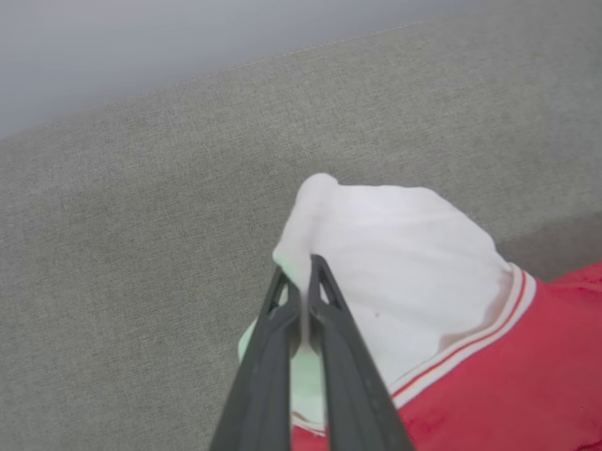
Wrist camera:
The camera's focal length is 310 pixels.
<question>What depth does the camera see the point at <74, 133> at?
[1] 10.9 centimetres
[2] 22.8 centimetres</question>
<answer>2</answer>
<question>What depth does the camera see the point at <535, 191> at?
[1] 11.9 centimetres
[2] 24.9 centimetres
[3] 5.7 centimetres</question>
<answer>2</answer>
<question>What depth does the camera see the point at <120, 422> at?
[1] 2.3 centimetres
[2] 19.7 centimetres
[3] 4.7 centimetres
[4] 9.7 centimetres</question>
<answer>2</answer>
